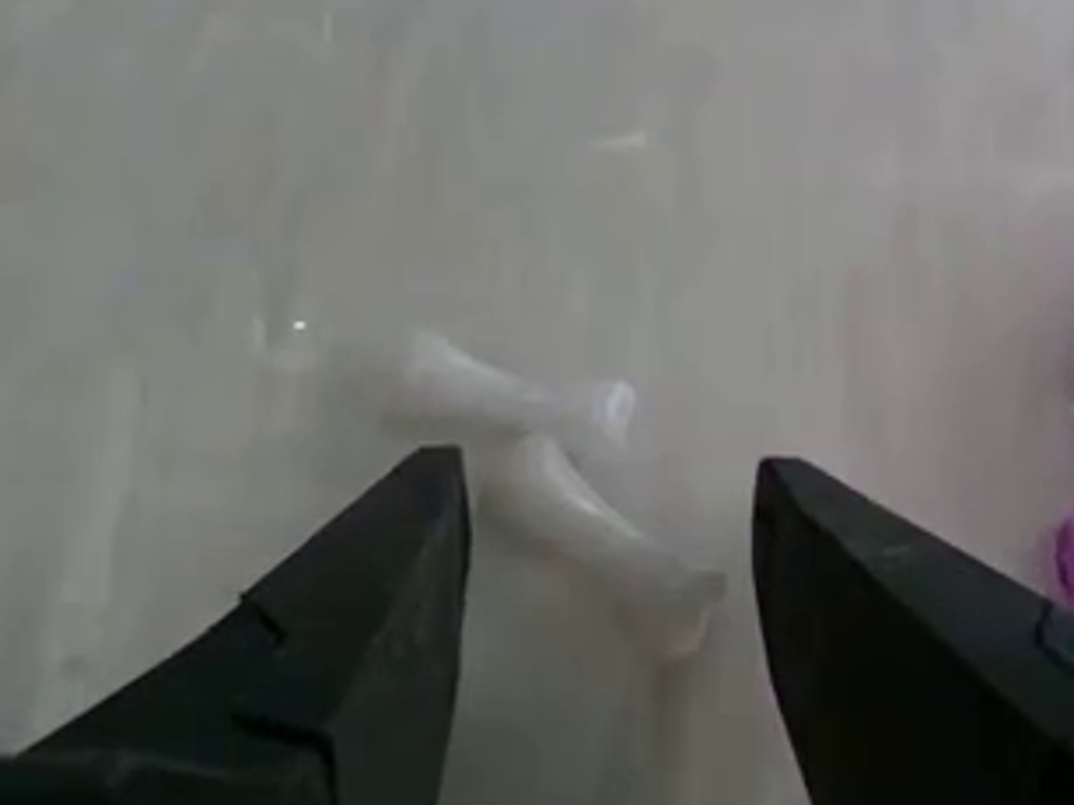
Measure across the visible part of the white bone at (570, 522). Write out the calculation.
True size ≈ 2.6 cm
Opposite edges: (491, 460), (705, 629)
Size in pixels = √((705 - 491)² + (629 - 460)²) = 273 px
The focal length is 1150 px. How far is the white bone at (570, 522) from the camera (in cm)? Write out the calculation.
Depth = focal length · true size / size in pixels = 1150 · 2.6 / 273 = 11.0 cm
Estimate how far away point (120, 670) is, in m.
0.100
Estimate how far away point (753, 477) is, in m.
0.116
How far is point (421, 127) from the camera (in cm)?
12.7
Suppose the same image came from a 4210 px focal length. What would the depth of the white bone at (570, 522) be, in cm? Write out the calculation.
Depth = focal length · true size / size in pixels = 4210 · 2.6 / 273 = 40.1 cm
